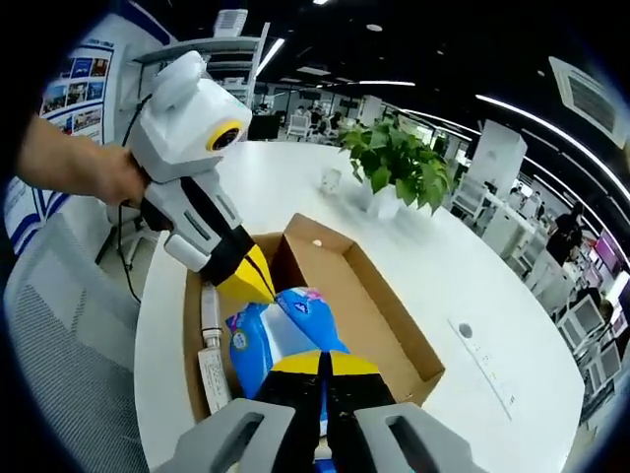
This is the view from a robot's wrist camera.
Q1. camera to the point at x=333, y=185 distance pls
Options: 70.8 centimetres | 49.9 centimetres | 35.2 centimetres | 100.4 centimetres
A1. 70.8 centimetres

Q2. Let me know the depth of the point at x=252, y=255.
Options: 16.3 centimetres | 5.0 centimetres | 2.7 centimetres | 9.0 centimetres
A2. 16.3 centimetres

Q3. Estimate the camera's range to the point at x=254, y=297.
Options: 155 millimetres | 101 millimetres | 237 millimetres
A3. 155 millimetres

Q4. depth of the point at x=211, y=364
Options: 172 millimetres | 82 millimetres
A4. 172 millimetres

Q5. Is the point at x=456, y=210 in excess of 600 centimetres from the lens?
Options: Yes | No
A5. No

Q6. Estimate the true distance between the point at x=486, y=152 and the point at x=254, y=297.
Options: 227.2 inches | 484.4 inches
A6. 227.2 inches

